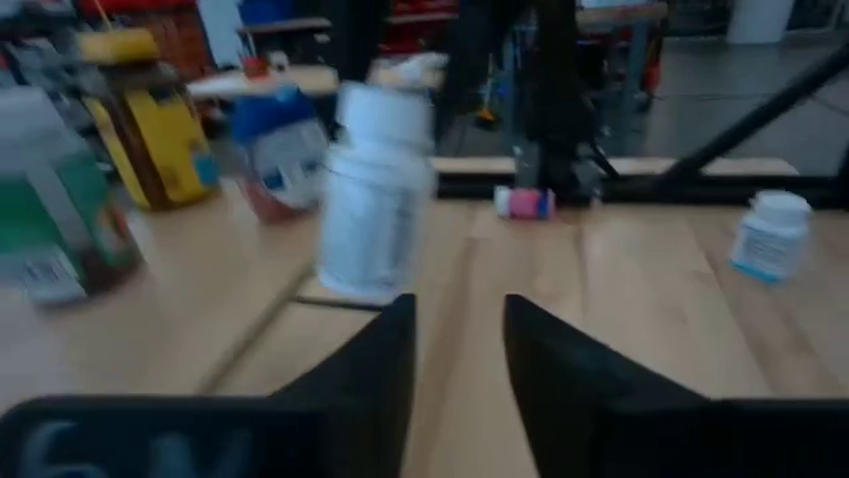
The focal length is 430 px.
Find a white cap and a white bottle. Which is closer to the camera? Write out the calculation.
White cap: at (388, 113), depth ≈ 17.6 cm
White bottle: at (771, 240), depth ≈ 42.0 cm
Depths: 17.6 < 42.0
Closer: white cap
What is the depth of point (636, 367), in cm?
6.9
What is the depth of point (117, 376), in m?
0.200
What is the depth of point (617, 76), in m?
3.208
